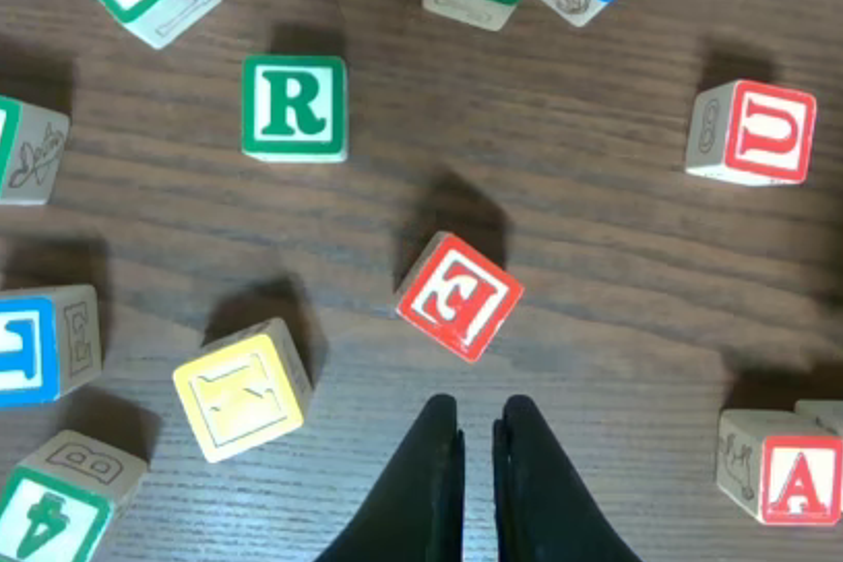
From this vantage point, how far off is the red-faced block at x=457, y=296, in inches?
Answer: 8.1in.
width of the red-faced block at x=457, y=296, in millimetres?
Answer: 32mm.
